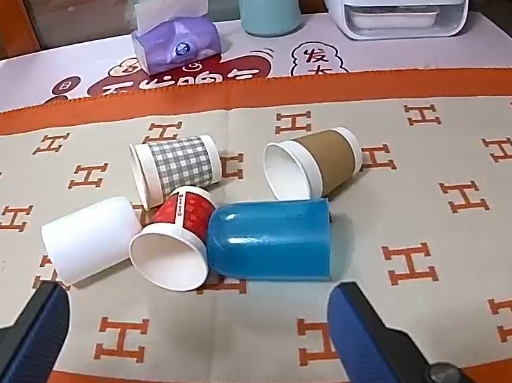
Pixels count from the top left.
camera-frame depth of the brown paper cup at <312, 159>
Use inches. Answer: Looks like 15.0 inches.
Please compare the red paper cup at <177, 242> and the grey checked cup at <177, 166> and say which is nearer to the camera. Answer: That's the red paper cup.
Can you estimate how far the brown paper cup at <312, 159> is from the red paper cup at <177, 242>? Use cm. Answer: Around 14.5 centimeters, point to point.
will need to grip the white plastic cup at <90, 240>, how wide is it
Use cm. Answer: I'd say 6.2 centimeters.
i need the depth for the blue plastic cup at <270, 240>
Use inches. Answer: The blue plastic cup at <270, 240> sits about 13.2 inches away.
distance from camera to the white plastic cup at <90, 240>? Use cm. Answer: I'd estimate 37.5 centimeters.
